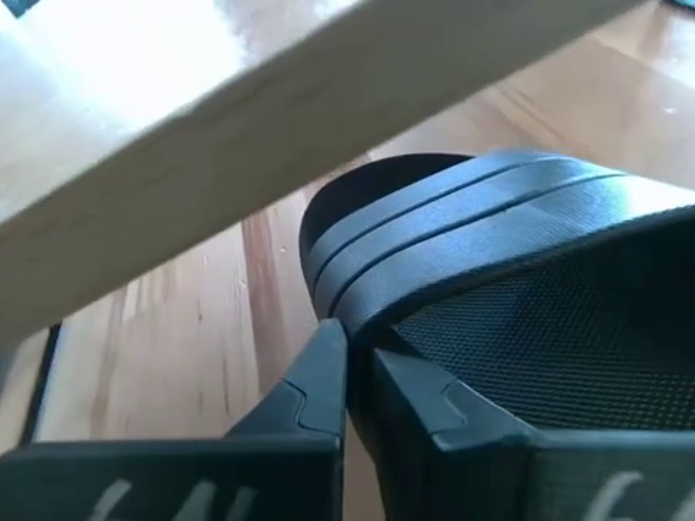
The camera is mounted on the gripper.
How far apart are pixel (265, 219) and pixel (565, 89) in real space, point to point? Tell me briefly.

Going straight from pixel (265, 219) to pixel (565, 89) covers 179 millimetres.

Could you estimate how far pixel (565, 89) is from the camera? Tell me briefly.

The depth of pixel (565, 89) is 251 millimetres.

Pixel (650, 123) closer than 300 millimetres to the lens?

yes

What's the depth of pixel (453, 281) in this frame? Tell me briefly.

Pixel (453, 281) sits 97 millimetres from the camera.

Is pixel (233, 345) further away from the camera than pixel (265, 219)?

no

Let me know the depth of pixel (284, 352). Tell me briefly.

Along the camera's viewing axis, pixel (284, 352) is 211 millimetres out.

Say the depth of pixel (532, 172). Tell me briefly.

In camera coordinates, pixel (532, 172) has a depth of 115 millimetres.

